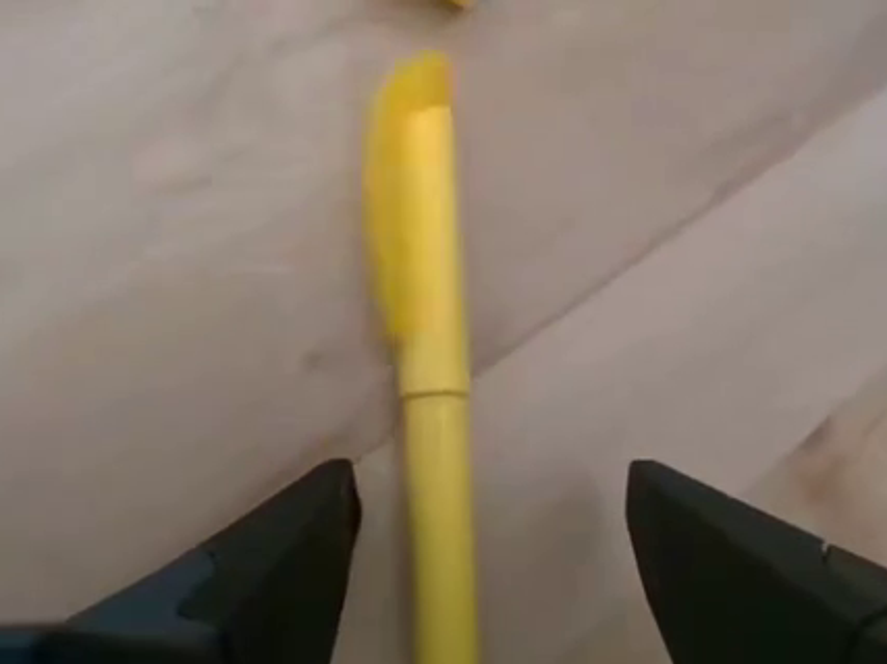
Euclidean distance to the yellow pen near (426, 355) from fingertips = 1 in.
